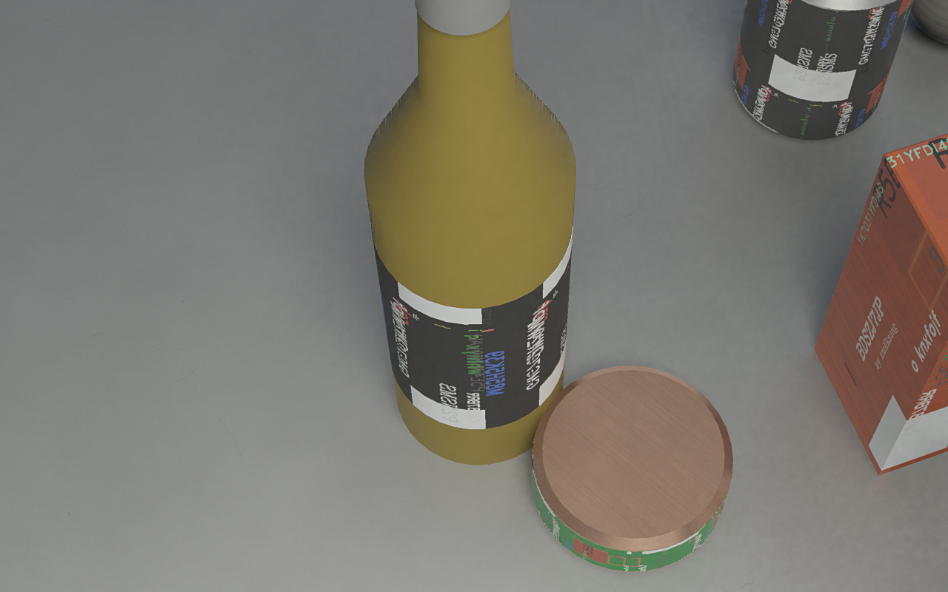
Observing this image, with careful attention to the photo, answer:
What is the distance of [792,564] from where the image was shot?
723 millimetres

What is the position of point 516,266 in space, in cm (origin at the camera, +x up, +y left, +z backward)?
(1.0, -1.5, -59.5)

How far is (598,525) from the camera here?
0.696 meters

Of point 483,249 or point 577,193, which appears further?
point 577,193

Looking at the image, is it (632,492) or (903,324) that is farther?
(632,492)

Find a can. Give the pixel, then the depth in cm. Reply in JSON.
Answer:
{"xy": [631, 468], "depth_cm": 70.8}

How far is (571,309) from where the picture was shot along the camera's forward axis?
30.84 inches

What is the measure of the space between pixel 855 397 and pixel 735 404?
0.177 feet

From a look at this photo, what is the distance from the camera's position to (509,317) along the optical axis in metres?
0.627

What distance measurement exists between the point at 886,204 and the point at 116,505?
35.4 centimetres

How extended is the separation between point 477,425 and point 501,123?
191 millimetres

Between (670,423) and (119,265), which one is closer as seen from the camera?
(670,423)

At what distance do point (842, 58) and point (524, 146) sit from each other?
25.3cm

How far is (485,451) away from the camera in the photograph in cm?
73.4

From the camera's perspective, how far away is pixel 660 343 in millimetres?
774

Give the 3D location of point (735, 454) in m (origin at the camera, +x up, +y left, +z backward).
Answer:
(-0.071, -0.116, -0.748)

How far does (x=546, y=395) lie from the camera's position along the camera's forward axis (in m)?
0.715

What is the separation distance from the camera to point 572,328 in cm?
77.9
